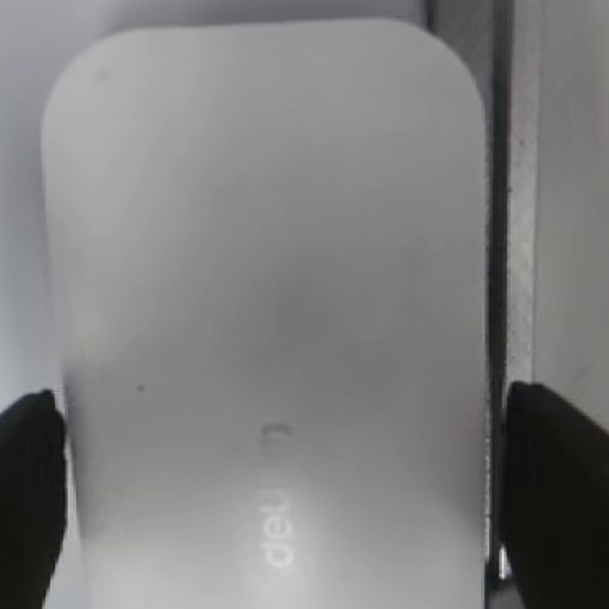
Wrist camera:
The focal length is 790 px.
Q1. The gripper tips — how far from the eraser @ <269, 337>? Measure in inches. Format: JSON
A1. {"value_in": 0.6}

